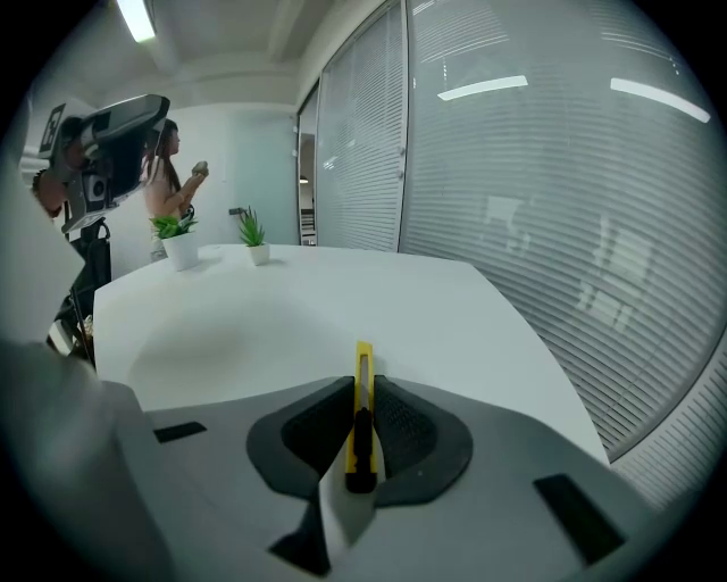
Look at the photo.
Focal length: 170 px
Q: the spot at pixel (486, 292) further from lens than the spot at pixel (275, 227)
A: No.
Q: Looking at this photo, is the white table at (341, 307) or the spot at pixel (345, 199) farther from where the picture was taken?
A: spot at pixel (345, 199)
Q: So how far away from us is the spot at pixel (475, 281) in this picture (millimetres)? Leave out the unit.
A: 331
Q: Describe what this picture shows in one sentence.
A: A gripper holds a yellow utility knife in front of a white table with potted plants, in a room with glass panels and blinds, while a person with long hair stands in the background.
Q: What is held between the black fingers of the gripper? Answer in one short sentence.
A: A yellow and black utility knife is held between the gripper's fingers.
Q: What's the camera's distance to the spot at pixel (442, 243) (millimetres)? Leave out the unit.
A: 556
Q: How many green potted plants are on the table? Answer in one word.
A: Two
